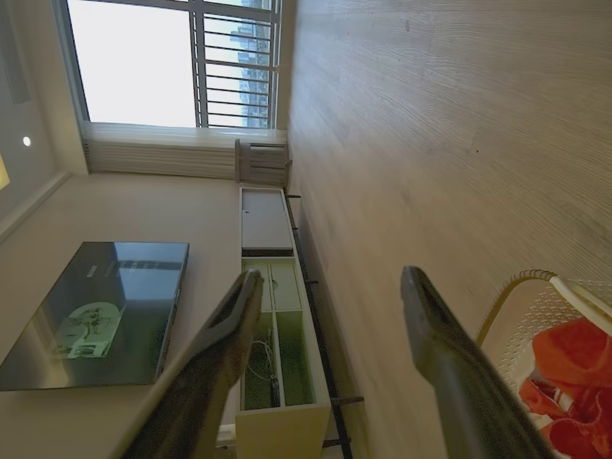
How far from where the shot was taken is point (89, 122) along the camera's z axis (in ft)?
14.713

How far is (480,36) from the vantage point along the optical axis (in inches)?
27.52

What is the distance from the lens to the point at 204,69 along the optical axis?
4174mm

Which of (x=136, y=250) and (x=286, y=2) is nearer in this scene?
(x=136, y=250)

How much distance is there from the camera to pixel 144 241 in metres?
3.037

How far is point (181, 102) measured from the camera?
4.405m

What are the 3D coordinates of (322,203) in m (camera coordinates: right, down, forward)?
(0.112, -0.159, 2.226)

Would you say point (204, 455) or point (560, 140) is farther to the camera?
point (560, 140)

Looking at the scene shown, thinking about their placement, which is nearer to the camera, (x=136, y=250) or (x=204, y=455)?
(x=204, y=455)

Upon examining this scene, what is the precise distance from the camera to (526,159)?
1.910 ft

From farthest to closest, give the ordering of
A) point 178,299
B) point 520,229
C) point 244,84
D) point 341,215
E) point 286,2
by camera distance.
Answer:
point 244,84, point 286,2, point 178,299, point 341,215, point 520,229

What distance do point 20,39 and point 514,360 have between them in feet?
16.689

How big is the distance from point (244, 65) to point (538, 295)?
14.153ft

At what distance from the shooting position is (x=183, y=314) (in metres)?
2.276

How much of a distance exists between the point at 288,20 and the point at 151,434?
13.858 ft

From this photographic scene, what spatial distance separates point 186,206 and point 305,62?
1806 mm

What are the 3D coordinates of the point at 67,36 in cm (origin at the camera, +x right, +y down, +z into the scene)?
(-268.6, -217.9, 401.1)

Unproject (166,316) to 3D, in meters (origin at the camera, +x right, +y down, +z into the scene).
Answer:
(-0.827, 0.518, 2.157)

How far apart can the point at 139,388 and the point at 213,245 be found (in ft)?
4.326

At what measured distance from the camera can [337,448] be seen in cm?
157.1

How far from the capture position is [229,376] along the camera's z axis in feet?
0.329

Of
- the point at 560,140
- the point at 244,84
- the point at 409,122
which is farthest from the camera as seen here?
the point at 244,84

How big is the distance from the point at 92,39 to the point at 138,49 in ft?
1.740
